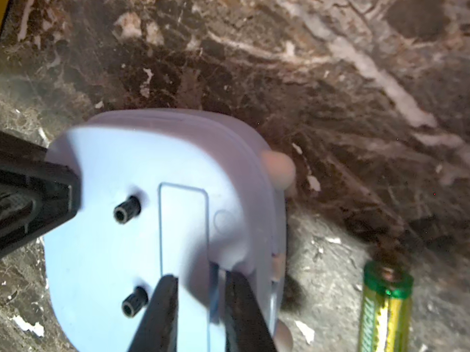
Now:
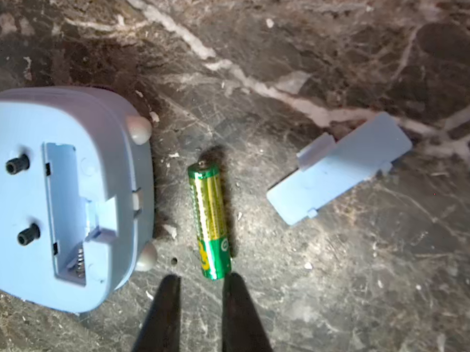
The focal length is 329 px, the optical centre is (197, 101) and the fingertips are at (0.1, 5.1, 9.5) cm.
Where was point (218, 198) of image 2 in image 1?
[407, 327]
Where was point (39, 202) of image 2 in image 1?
[150, 263]
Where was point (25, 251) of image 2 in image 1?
[129, 325]
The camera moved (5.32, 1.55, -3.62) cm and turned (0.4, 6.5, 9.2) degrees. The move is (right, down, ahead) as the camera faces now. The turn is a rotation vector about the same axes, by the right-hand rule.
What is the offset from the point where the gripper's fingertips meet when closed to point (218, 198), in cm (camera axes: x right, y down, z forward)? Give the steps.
Match in image 1: (407, 327)
Lens distortion: small
Corrected for the turn = (407, 327) rotated by (-0.4, -6.5, -9.2) degrees = (389, 284)
Shift in x = 389 - 218 = 171 px
Pixels from centre = 389 - 197 = 192 px
Depth = (focal length * move right - pixels from centre * move ahead) / shift = (329 * 5.32 - 192 * (-3.62)) / 171 = (1750.28 - (-695.04)) / 171 = 2445.32 / 171 = 14.3 cm
Right of the camera ≈ 0.9 cm
Down from the camera ≈ 3.9 cm
From the fingertips = (right, down, depth) - fingertips = (0.9, 3.9, 14.3) - (0.1, 5.1, 9.5) = (0.8, -1.2, 4.8) cm
Between the fingers? no
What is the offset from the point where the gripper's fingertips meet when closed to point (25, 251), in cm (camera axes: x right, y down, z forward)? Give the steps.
Match in image 1: (129, 325)
Lens distortion: small
Corrected for the turn = (129, 325) rotated by (-0.4, -6.5, -9.2) degrees = (127, 345)
Shift in x = 127 - 25 = 102 px
Pixels from centre = 127 - 197 = -70 px
Depth = (focal length * move right - pixels from centre * move ahead) / shift = (329 * 5.32 - (-70) * (-3.62)) / 102 = (1750.28 - 253.4) / 102 = 1496.88 / 102 = 14.7 cm
Right of the camera ≈ -7.7 cm
Down from the camera ≈ 6.3 cm
From the fingertips = (right, down, depth) - fingertips = (-7.7, 6.3, 14.7) - (0.1, 5.1, 9.5) = (-7.8, 1.2, 5.2) cm
Between the fingers? no
